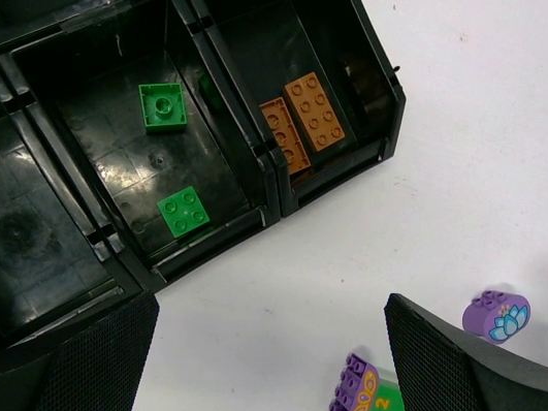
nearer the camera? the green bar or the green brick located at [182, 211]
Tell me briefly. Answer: That would be the green brick.
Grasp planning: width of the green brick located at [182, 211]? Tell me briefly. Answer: 32 mm wide.
